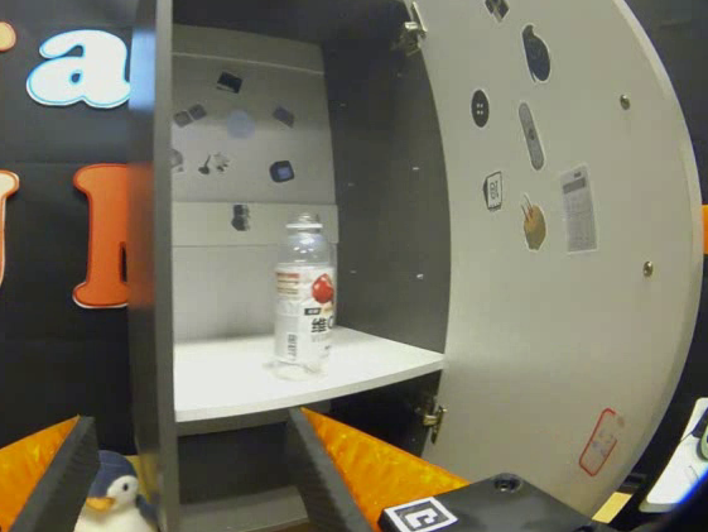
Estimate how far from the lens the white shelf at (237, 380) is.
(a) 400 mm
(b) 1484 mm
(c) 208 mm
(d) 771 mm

(a) 400 mm

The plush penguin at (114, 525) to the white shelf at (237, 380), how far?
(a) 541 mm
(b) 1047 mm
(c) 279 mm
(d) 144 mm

(c) 279 mm

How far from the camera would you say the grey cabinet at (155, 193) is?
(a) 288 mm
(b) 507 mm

(a) 288 mm

